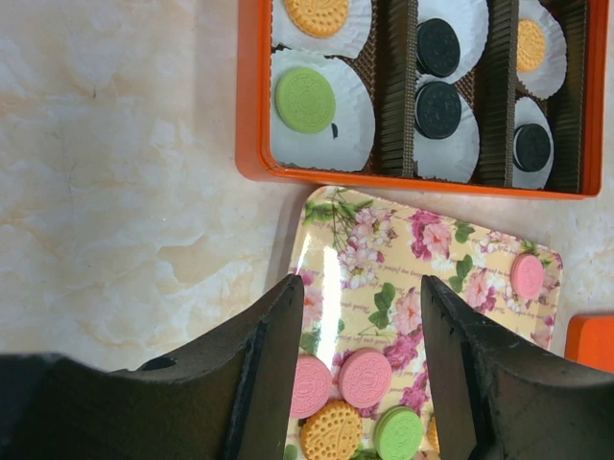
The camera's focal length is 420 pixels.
How distant is the green cookie at (x=304, y=95) from the gripper fingertips in centimeters? Return JSON.
Answer: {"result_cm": 18}
How distant is the orange cookie at (x=332, y=428) from the gripper fingertips in centimeters? Return JSON.
Answer: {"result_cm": 20}
How distant is the floral tray at (x=372, y=241) from the gripper fingertips in centimeters? Return JSON.
Answer: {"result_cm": 18}
How distant is the pink cookie at (x=364, y=379) from the gripper fingertips in centimeters? Return JSON.
Answer: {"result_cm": 19}
